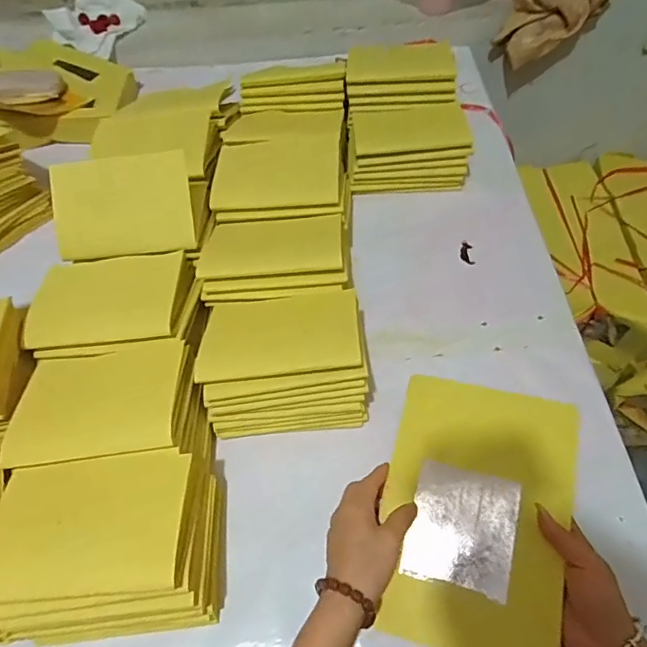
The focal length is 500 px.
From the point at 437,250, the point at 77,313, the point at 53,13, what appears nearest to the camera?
the point at 77,313

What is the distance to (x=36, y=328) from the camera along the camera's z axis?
0.53 metres

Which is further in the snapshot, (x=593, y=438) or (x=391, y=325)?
(x=391, y=325)

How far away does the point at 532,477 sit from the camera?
0.45 metres

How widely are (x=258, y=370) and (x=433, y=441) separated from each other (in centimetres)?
18.2

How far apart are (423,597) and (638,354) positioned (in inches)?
33.16

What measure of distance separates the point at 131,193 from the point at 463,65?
26.17 inches

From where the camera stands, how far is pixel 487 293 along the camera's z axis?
0.65m

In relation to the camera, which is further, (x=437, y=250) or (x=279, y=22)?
(x=279, y=22)

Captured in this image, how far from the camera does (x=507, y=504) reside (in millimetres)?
445

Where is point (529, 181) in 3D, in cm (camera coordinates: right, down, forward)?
(51.0, -35.2, 123.4)

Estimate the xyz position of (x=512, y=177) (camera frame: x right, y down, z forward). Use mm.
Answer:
(284, -220, 751)

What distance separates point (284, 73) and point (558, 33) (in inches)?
22.20

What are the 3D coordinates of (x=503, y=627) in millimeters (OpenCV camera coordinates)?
(145, 246, 404)

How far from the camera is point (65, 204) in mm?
579

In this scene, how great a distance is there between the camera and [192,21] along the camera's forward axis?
1.00 m

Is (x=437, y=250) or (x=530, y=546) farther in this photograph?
(x=437, y=250)

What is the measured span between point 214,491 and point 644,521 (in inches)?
16.22

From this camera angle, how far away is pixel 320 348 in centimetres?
48.6

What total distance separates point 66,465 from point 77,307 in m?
0.18

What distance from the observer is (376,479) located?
1.529 ft

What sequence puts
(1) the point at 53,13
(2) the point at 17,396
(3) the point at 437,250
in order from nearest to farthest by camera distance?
1. (2) the point at 17,396
2. (3) the point at 437,250
3. (1) the point at 53,13

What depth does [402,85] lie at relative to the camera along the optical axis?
781 mm
